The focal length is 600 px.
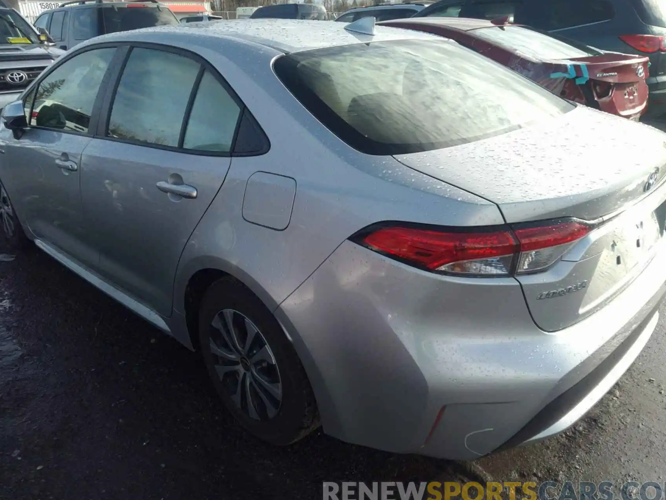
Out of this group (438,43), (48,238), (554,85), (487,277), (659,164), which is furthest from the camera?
(554,85)

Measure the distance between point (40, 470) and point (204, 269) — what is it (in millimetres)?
1046

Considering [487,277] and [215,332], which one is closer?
[487,277]

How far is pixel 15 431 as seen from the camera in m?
2.69

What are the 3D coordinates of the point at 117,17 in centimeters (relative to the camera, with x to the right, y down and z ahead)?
(-382, -414, 1064)

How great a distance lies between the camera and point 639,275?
7.53 ft

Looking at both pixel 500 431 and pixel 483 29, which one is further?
pixel 483 29

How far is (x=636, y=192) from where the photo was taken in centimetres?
214

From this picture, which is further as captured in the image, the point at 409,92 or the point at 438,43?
the point at 438,43

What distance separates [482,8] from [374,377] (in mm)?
7517

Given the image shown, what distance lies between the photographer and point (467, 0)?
838cm

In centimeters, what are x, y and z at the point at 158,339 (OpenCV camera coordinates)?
(-99, 51, 343)

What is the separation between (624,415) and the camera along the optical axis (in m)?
2.73

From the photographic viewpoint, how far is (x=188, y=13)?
1293 inches

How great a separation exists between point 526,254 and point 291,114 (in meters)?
0.99

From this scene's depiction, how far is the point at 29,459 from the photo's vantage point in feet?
8.27

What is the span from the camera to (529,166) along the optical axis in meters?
2.02

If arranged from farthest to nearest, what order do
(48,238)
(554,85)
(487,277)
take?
(554,85) > (48,238) > (487,277)

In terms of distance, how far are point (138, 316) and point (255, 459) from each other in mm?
1165

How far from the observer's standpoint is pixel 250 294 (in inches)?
90.6

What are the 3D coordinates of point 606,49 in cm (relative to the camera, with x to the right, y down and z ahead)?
(336, -246, 736)

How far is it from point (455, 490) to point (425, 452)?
46 centimetres

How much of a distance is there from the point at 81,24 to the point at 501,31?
8.27 meters
